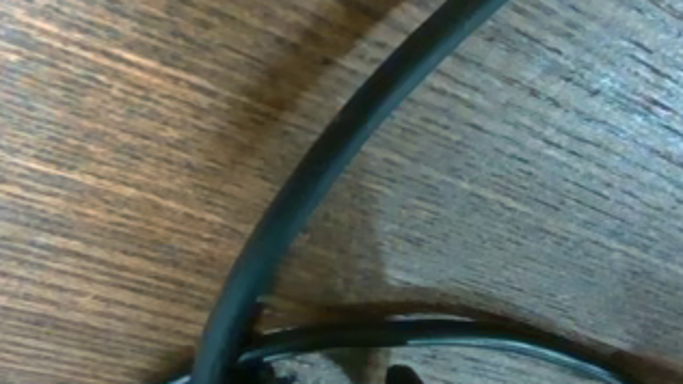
the spot at pixel 433,294 camera range - 3.8 in.
camera-to-spot at pixel 346,326 distance - 3.8 in.
farther from camera (the spot at pixel 640,223 vs the spot at pixel 3,91) - The spot at pixel 640,223.
range to the spot at pixel 247,367 - 3.6 in.
measured distance the spot at pixel 346,326 to the spot at pixel 550,270 - 1.2 in.
line length the spot at pixel 247,367 to the spot at pixel 433,294 - 1.1 in.
camera range to the spot at pixel 550,270 - 3.9 in.
